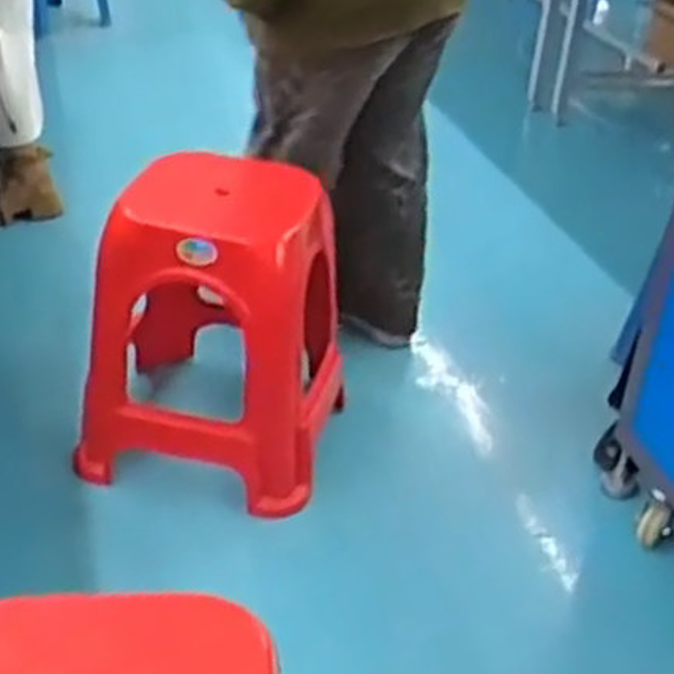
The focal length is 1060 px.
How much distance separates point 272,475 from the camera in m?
1.82

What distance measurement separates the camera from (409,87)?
7.192ft

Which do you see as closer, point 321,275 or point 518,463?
point 321,275

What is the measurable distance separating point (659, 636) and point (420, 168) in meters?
1.07

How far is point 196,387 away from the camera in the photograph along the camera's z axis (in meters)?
2.19

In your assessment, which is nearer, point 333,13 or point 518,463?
point 333,13

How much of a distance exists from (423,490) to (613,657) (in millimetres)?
515

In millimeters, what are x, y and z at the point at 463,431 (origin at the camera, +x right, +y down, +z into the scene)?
(267, 200, 2222)

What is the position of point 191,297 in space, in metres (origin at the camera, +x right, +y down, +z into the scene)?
(-0.292, -0.079, 2.164)

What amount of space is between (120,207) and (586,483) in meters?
1.01

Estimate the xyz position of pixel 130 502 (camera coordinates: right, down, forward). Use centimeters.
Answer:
(-36.7, 29.6, 191.4)

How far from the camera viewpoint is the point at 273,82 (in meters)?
2.06

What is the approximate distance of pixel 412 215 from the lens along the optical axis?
2.28 metres

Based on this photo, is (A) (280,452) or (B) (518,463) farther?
(B) (518,463)

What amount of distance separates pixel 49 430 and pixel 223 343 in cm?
37.1

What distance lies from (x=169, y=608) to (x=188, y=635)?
0.162ft

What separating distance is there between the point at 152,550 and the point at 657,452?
897 millimetres

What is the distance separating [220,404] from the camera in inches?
85.83

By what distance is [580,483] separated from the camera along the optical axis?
6.697 feet

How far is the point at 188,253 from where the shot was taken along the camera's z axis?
5.539ft

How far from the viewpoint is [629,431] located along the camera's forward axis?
1852mm
